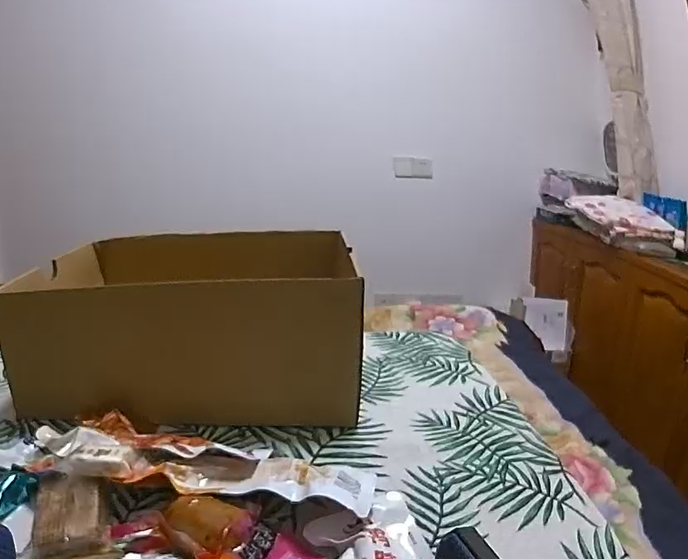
Input: Nearer to camera: the surface at [623, 274], or the surface at [306, 30]?
Output: surface at [623, 274]
Input: Checking: how far is the surface at [139, 354] from my camera right now (m)? A rough figure will do.
Output: 0.4
Input: What depth does the camera see the surface at [158, 165] at (m)? A rough figure will do.
Output: 2.0
